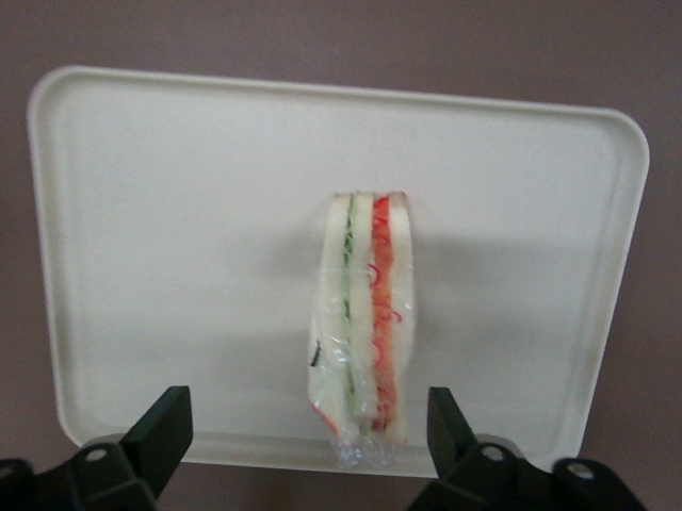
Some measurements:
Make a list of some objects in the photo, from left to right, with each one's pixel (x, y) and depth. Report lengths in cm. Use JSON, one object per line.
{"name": "white tray", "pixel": [181, 217], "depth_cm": 26.9}
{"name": "wrapped sandwich", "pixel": [361, 340], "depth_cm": 23.0}

